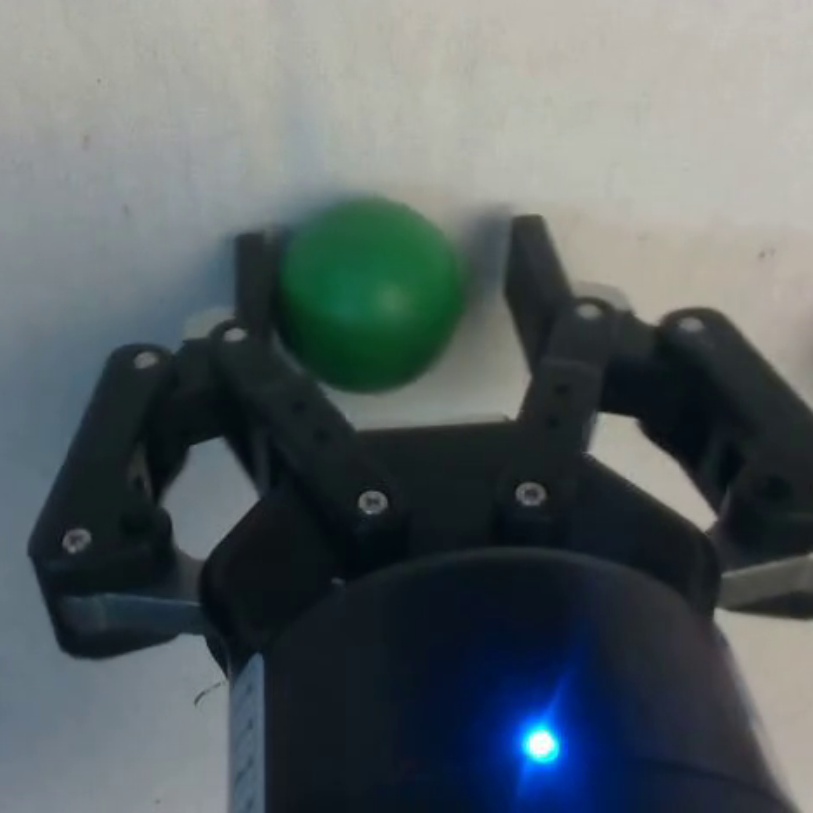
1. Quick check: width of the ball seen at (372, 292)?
0.043 metres
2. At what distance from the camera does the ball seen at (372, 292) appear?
0.228 metres
